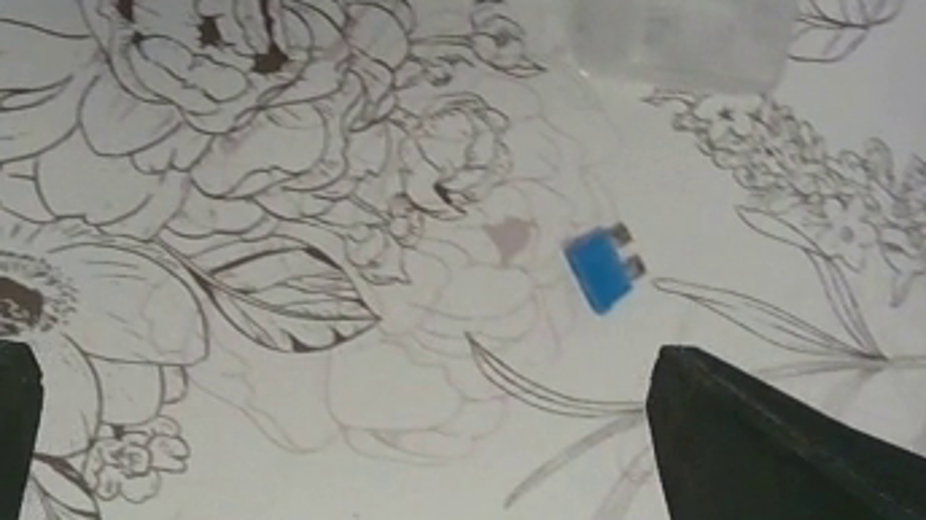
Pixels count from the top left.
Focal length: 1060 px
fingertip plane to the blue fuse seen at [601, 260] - 9.4 cm
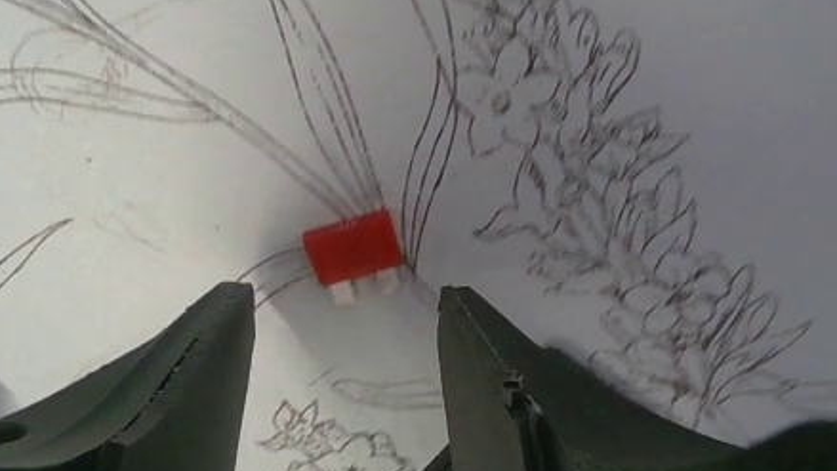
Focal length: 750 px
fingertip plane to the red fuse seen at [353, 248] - 1.3 cm
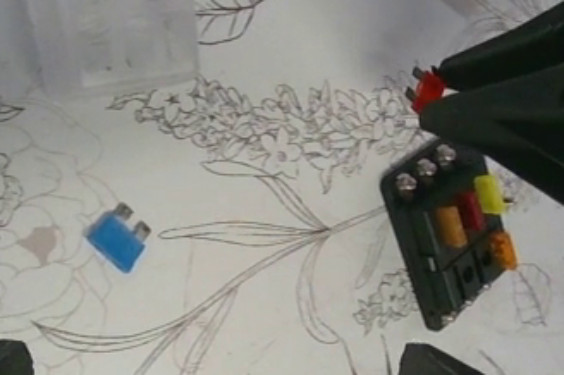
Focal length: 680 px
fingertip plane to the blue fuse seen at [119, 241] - 8.1 cm
